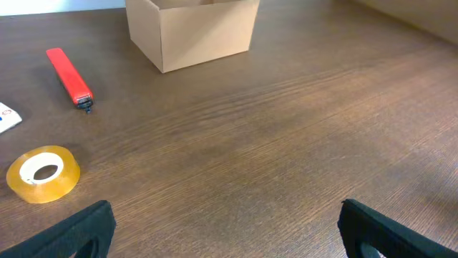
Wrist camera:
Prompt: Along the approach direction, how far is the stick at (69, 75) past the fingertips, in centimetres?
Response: 22.2 centimetres

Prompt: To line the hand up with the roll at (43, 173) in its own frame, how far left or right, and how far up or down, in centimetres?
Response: 19.0 centimetres left, 7.2 centimetres down

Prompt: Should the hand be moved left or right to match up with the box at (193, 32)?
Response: left

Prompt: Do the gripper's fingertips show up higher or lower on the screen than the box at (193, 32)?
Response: lower

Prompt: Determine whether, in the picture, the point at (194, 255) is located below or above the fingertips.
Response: below

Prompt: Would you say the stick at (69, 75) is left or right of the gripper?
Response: left

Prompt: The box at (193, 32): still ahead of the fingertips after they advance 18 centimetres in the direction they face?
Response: yes

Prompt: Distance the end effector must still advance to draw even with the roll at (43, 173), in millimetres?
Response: 120 millimetres

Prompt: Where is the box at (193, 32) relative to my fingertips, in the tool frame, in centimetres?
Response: 5.6 centimetres left, 4.9 centimetres up, 32.3 centimetres forward

